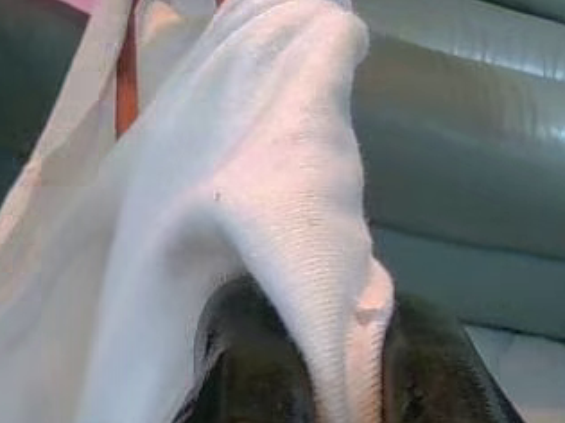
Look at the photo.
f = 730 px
Relative to the camera, the surface at (x=314, y=407) sits at a depth of 2.8 inches.
From the lens, the surface at (x=483, y=103) is about 35.5 inches away.
From the lens, the surface at (x=408, y=108) is about 35.2 inches away.
The actual distance between the surface at (x=558, y=198) and the surface at (x=262, y=284) is close to 36.1 inches.
From where the picture was taken, the surface at (x=217, y=325) is about 2.9 inches away.
Looking through the camera, the surface at (x=558, y=198) is about 36.4 inches away.
The estimated depth of the surface at (x=262, y=284) from the camera is 3.1 inches.
Along the camera's viewing axis, the surface at (x=488, y=72) is 36.6 inches out.
